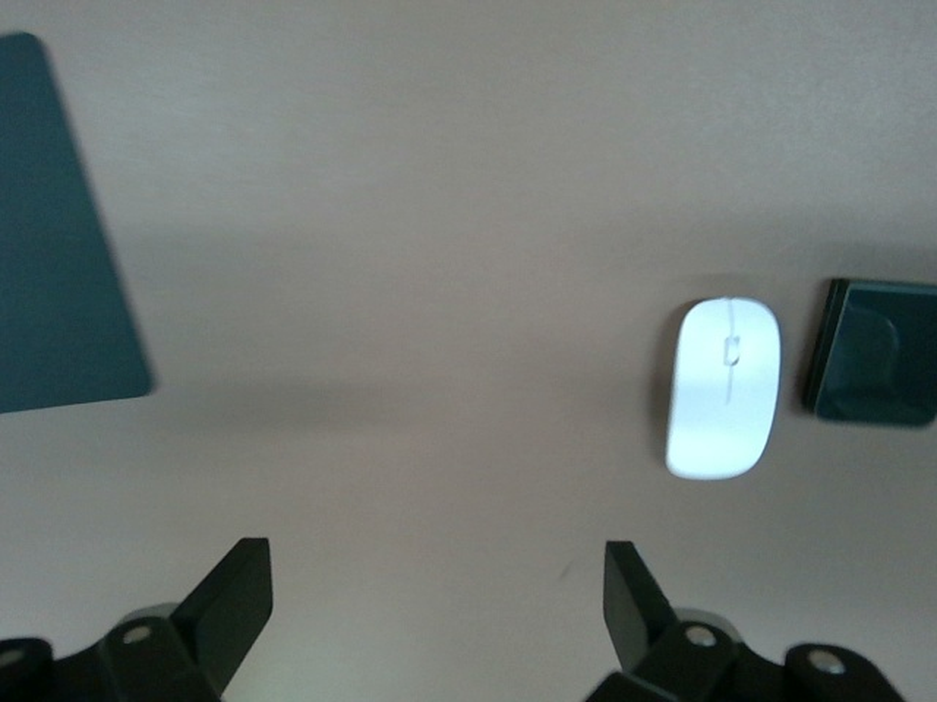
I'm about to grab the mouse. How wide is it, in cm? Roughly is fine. 6
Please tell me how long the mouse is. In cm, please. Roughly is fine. 11
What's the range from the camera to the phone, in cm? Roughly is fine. 32
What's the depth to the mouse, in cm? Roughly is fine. 32
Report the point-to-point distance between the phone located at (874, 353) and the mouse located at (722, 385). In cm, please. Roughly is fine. 9
